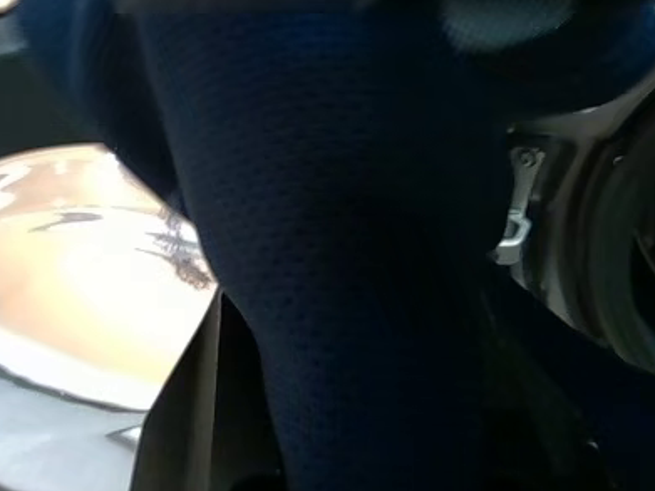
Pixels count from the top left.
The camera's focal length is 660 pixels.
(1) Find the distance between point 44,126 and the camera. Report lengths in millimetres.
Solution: 278 mm.
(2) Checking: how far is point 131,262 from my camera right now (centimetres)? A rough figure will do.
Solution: 30 cm.
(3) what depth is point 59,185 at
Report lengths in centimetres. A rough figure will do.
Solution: 29 cm.
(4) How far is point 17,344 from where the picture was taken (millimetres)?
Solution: 309 mm.
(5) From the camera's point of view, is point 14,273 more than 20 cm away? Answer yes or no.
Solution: Yes.
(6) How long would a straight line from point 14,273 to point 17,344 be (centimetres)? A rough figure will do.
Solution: 4 cm.
